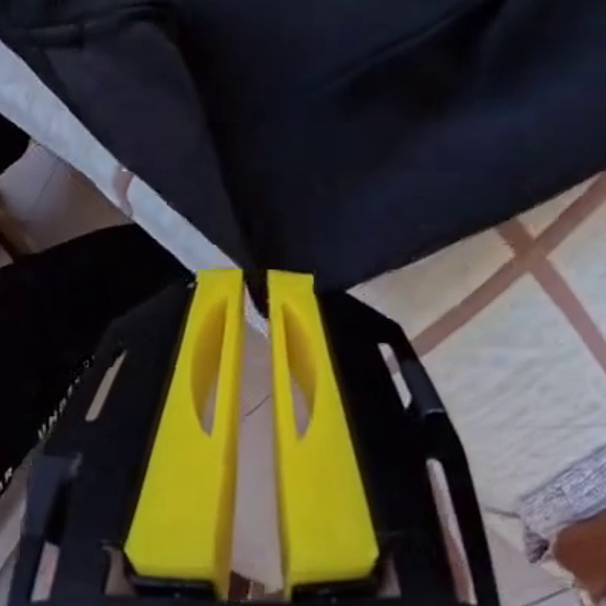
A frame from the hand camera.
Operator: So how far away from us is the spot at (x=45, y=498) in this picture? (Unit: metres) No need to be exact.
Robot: 0.06 metres.
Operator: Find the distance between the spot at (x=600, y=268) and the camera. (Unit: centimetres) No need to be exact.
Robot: 20 centimetres.
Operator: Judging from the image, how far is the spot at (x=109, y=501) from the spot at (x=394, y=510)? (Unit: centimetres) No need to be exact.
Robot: 5 centimetres.
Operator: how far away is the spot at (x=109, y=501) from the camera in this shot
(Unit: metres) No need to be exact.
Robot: 0.06 metres.
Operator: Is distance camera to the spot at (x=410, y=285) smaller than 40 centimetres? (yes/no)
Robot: Yes.
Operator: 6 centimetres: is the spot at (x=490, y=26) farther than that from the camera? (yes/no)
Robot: Yes.
